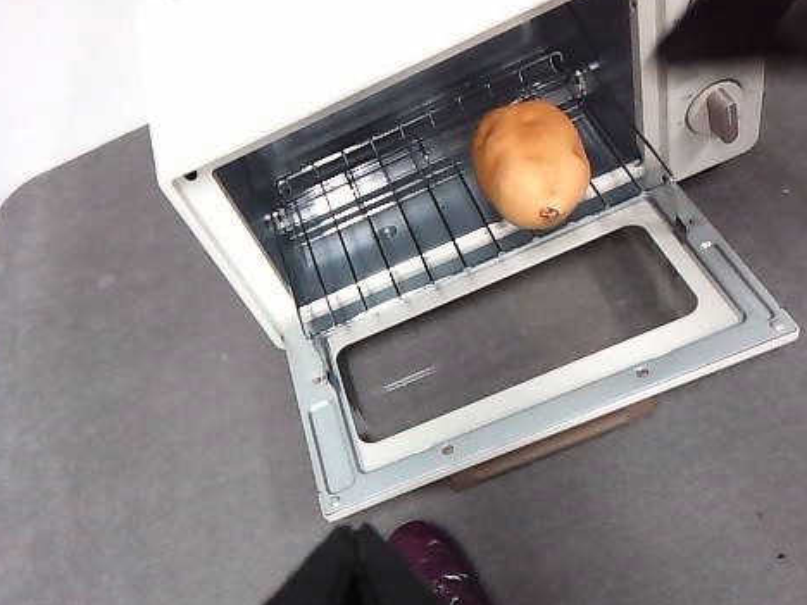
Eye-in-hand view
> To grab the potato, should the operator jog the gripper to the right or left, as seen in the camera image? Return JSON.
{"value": "right"}
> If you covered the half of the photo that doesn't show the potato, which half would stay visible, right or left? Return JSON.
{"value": "right"}
